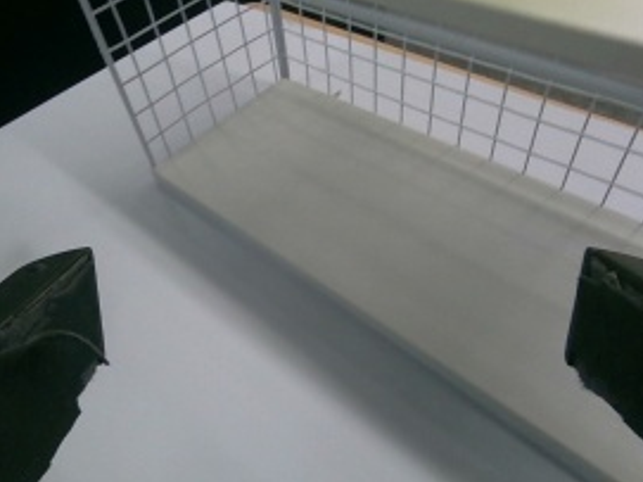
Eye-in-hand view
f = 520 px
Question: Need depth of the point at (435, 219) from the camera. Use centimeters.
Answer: 33.7 centimeters

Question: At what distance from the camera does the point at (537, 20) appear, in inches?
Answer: 5.1 inches

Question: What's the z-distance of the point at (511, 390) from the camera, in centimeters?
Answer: 26.1 centimeters

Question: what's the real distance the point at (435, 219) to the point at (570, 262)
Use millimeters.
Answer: 81 millimeters

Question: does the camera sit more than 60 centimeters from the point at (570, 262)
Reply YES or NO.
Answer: NO

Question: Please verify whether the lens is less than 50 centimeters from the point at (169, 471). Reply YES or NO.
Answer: YES

